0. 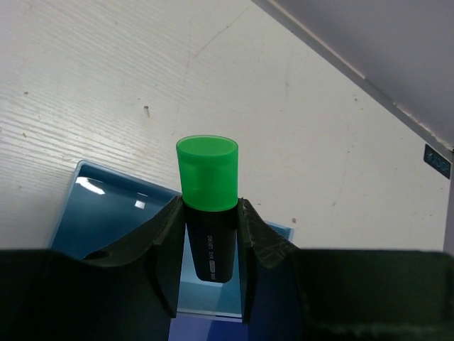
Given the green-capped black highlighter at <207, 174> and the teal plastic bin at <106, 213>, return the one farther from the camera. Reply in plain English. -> The farther one is the teal plastic bin.
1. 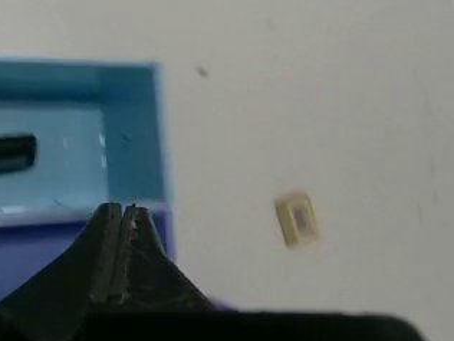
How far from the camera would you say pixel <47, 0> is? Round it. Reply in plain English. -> It's roughly 33 centimeters from the lens.
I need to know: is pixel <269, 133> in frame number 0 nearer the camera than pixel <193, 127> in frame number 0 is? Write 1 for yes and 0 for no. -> 0
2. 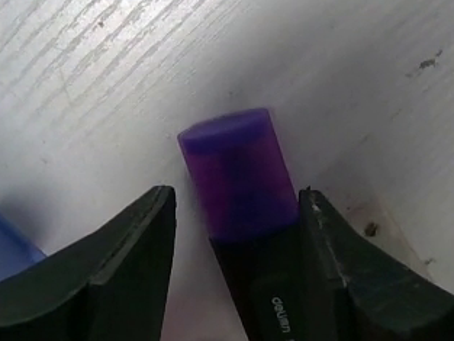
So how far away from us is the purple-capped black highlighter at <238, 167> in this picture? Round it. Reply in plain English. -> Around 15 centimeters.
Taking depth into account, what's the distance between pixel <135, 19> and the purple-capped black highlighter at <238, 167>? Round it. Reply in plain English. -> That's roughly 5 centimeters.
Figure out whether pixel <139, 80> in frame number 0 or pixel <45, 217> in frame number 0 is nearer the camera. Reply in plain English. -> It's pixel <45, 217> in frame number 0.
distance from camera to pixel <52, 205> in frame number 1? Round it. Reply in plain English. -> It's about 31 centimeters away.
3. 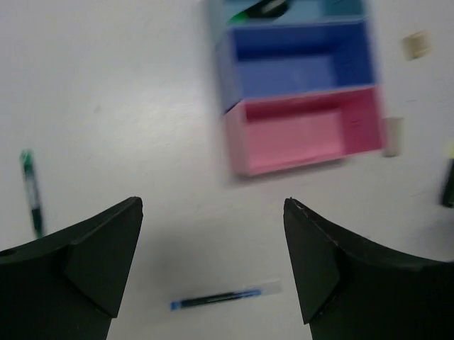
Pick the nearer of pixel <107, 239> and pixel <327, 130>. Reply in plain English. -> It's pixel <107, 239>.
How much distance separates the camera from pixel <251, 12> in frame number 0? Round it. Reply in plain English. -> 31 centimeters from the camera.
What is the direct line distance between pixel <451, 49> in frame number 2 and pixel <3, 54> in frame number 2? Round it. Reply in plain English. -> Straight line: 13 centimeters.
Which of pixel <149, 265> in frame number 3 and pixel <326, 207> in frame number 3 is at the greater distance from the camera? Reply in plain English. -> Pixel <326, 207> in frame number 3 sits farther back.
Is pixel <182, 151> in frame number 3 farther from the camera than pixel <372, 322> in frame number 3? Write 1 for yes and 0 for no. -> 1
